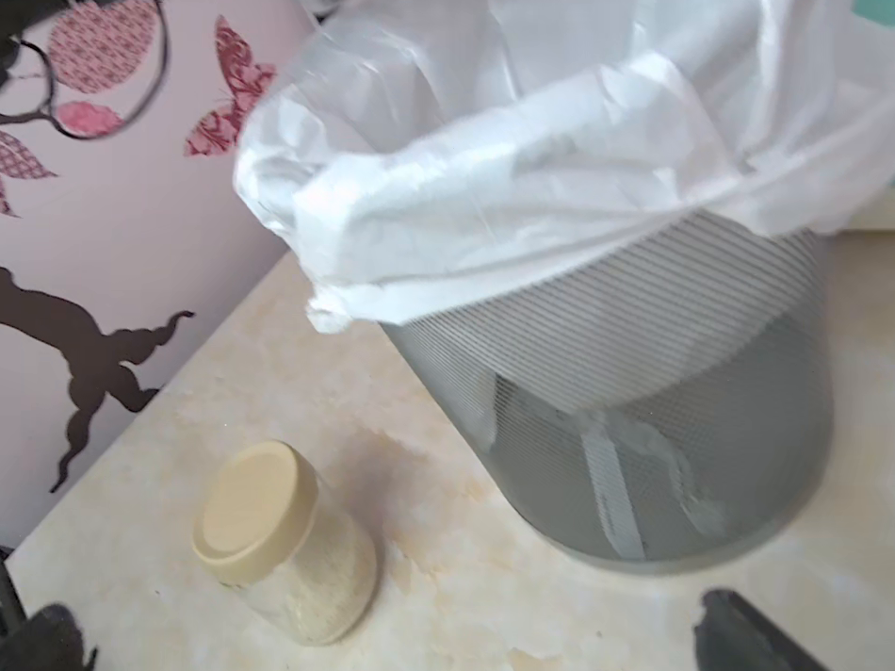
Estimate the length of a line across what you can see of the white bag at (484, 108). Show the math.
Physical size ≈ 22.8 cm
Edges: (235, 170), (856, 16)
Size in pixels = √((856 − 235)² + (170 − 16)²) = 640 px
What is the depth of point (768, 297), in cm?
25.6
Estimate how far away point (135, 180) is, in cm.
77.9
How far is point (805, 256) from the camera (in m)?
0.262
